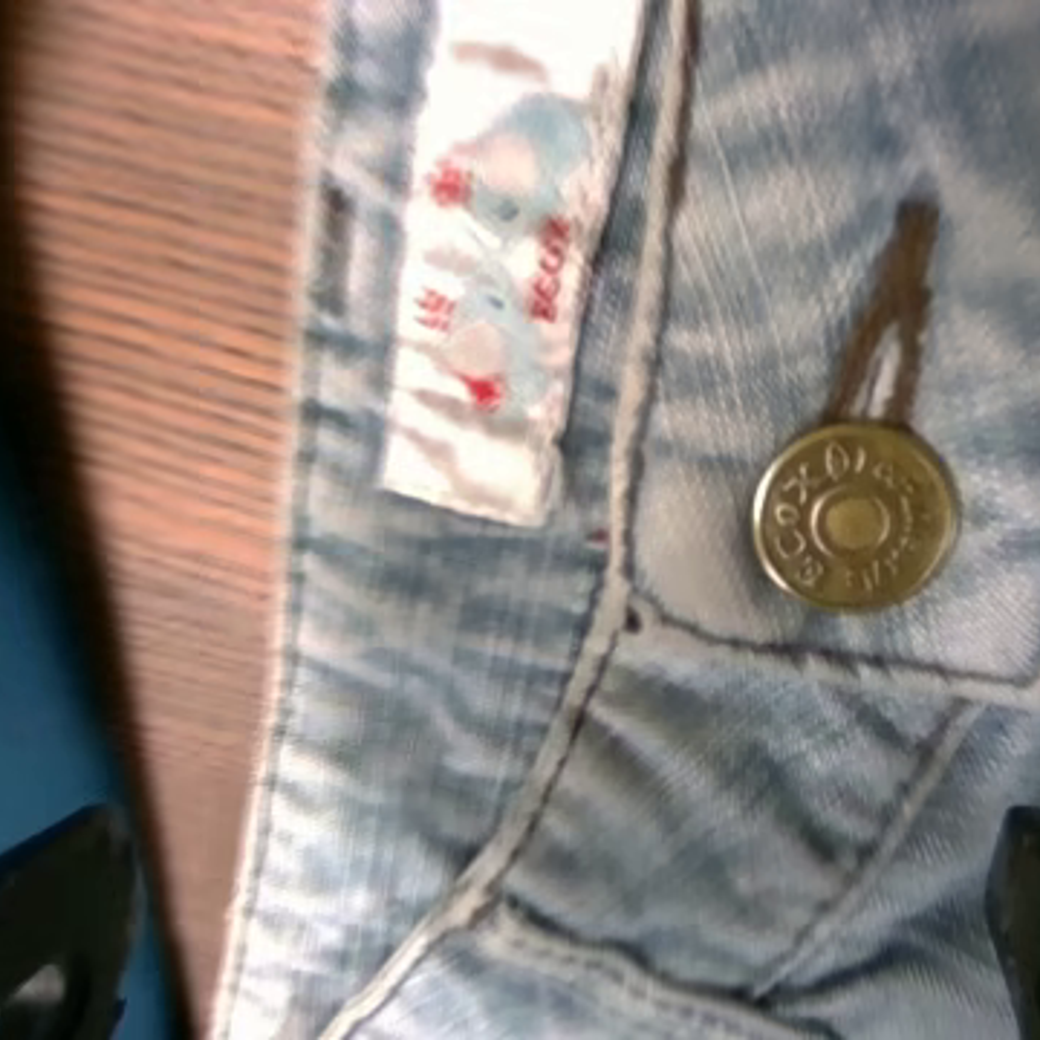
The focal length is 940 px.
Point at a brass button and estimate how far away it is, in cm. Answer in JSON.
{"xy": [853, 518], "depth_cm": 9.9}
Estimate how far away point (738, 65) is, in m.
0.08
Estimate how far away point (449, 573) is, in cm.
11.4
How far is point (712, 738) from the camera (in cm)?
11.7
